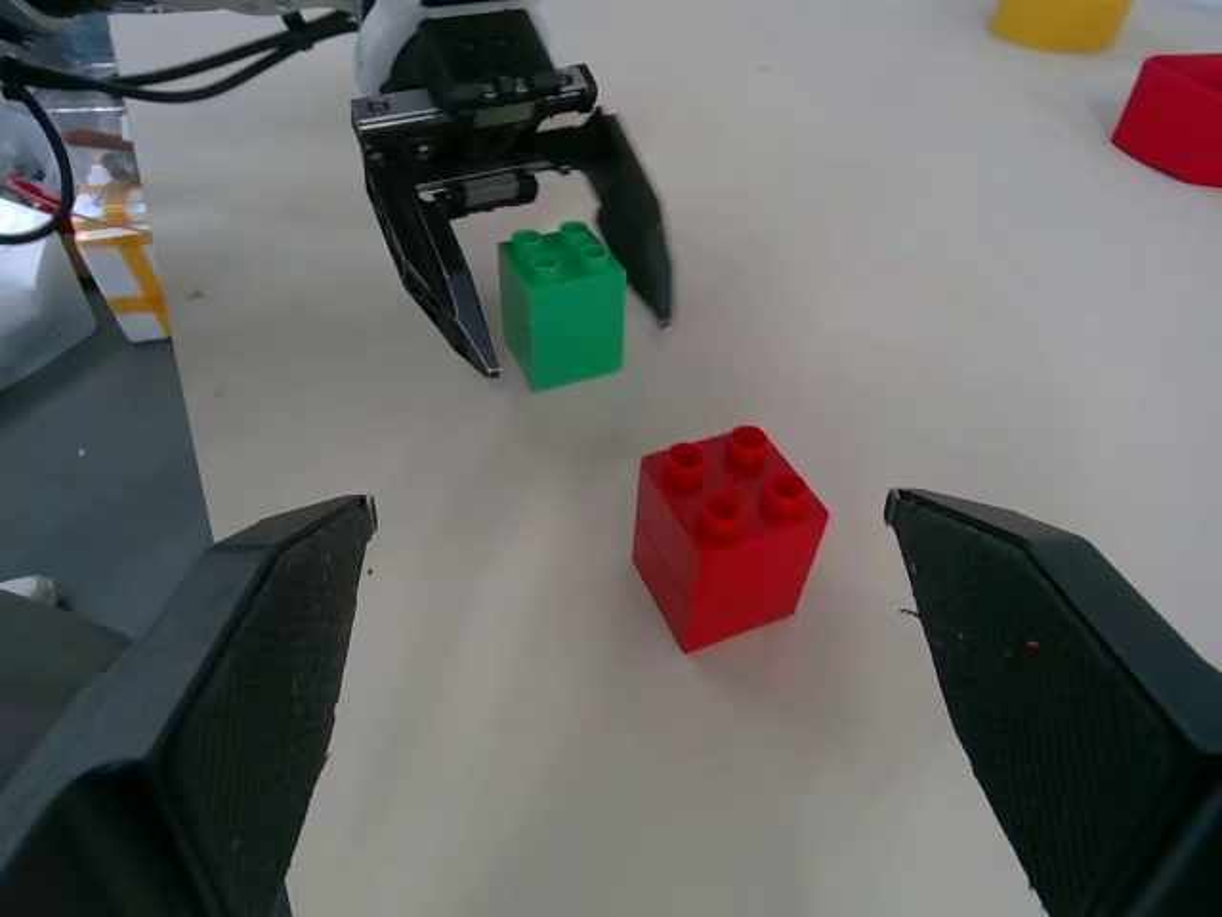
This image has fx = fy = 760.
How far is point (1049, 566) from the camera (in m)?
0.073
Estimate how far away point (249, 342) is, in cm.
25.3
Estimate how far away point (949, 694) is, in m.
0.088
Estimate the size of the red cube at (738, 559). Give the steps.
Real span ≈ 4.5 cm
Opposite edges: (697, 443), (762, 623)
Span in the image = √((762 - 697)² + (623 - 443)²) = 191 px
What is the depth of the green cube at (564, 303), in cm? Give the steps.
Real span ≈ 4.6 cm
Opposite edges: (558, 233), (571, 381)
Span in the image = √((571 - 558)² + (381 - 233)²) = 149 px
Distance = focal length × real span / span in the image = 760 × 4.6 / 149 = 23.5 cm
